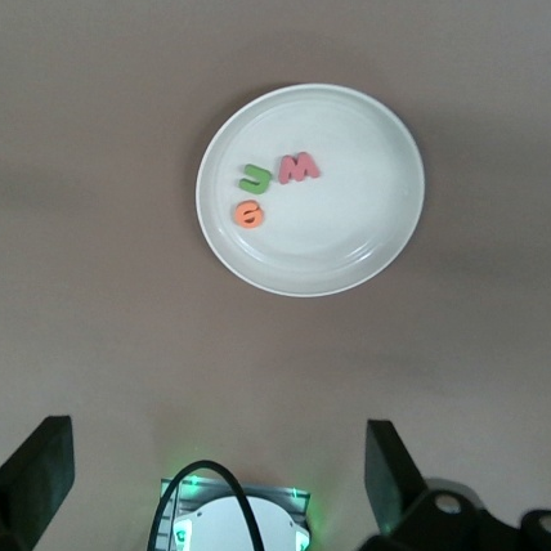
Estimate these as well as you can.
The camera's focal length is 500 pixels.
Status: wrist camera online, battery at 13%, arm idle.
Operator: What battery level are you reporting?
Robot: 13%
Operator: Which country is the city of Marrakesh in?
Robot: Morocco
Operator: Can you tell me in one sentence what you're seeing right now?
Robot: I see a round white plate holding three small colourful letter-shaped pieces on a plain greyish-beige surface, with parts of my gripper along the bottom edge.
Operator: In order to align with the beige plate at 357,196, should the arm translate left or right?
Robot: right
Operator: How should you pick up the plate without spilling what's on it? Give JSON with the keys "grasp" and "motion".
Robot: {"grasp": "grip the rim firmly but gently", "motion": "lift slowly and keep it level so the loose pieces don't slide off"}
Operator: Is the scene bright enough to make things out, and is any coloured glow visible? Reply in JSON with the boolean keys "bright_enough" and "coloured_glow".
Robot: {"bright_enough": true, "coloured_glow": true}
